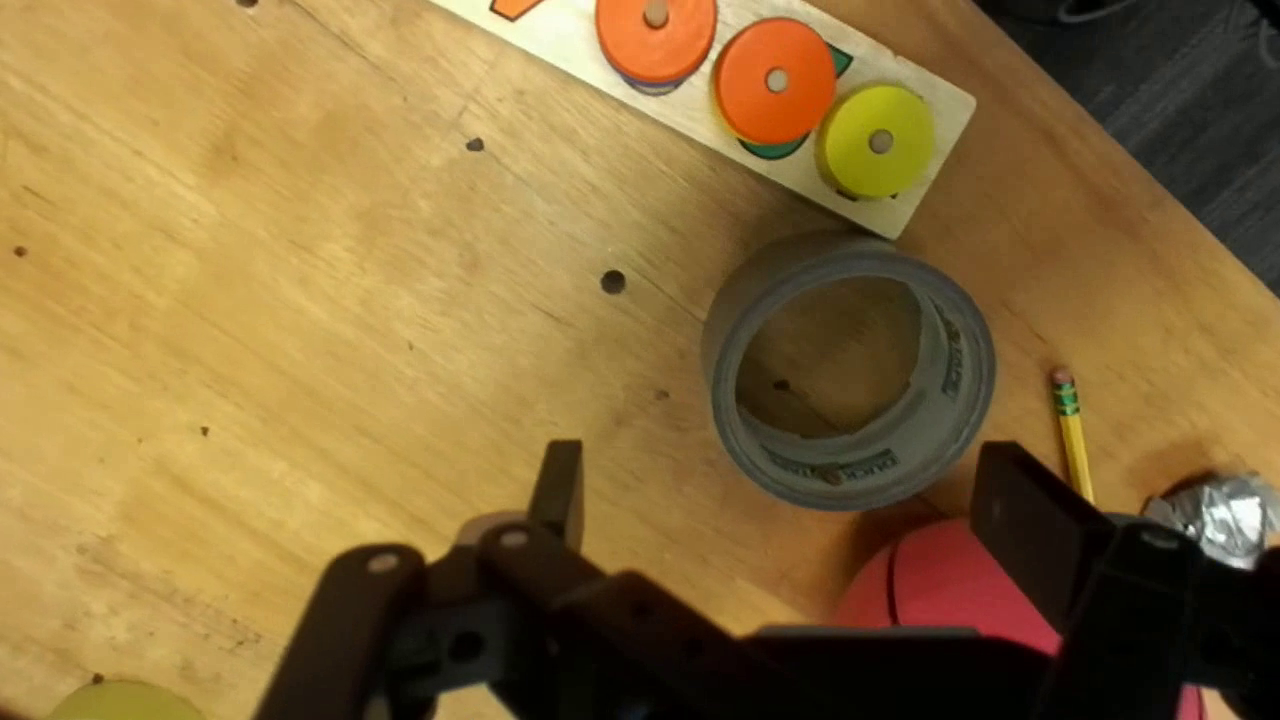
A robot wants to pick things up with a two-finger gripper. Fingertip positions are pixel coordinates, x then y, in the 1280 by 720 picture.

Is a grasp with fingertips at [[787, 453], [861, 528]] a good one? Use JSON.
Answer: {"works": false, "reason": "finger_hits_object"}

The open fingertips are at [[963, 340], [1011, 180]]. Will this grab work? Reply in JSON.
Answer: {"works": false, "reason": "finger_hits_object"}

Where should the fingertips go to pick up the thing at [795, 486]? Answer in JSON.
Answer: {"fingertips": [[891, 319], [970, 266]]}

